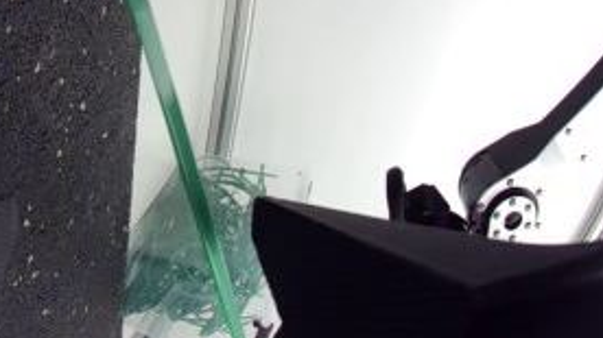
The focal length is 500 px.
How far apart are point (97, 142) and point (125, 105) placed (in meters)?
0.050

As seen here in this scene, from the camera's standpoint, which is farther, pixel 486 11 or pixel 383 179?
pixel 383 179

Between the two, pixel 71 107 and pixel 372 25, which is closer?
pixel 71 107

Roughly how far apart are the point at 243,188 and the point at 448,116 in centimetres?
37.3

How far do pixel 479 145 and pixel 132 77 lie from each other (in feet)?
2.064

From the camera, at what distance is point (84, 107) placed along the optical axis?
0.299 m

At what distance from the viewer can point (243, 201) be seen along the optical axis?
2.004 feet

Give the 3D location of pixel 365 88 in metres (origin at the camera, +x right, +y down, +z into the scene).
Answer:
(0.105, -0.124, 0.788)

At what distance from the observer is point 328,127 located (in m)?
0.830

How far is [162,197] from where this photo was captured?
0.593 metres

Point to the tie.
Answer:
(184, 155)

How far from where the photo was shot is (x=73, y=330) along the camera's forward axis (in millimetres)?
398

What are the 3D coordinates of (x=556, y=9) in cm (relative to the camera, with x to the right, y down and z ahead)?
(42.0, -21.7, 68.7)

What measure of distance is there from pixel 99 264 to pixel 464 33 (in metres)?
0.605

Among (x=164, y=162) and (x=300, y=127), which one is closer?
(x=164, y=162)

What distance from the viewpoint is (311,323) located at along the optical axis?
90 mm

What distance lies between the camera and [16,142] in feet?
0.753

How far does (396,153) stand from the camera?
0.840m
